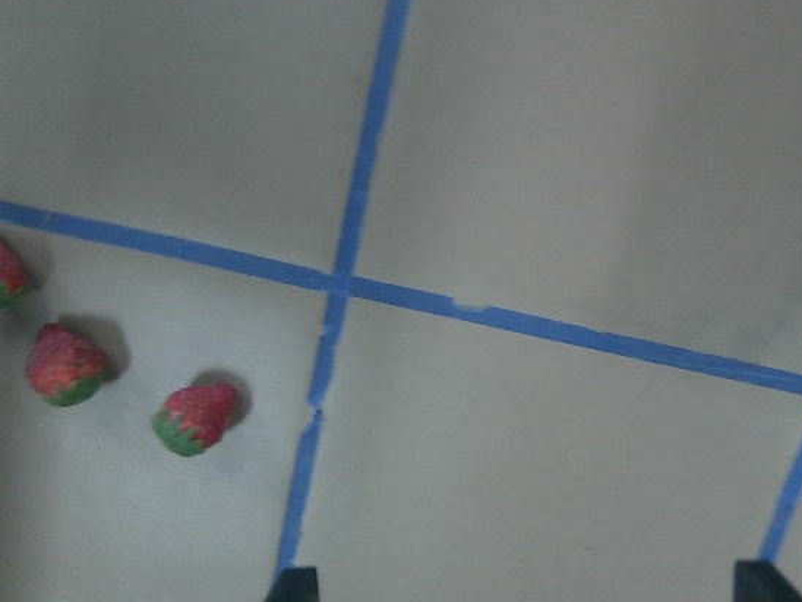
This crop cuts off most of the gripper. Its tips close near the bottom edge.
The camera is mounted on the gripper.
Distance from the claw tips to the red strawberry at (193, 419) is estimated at 8 in.
